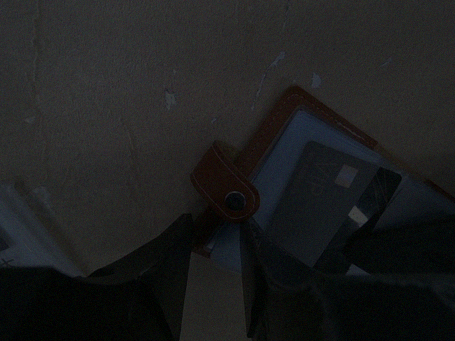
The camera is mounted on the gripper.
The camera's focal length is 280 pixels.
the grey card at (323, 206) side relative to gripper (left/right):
right
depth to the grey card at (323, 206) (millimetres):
145
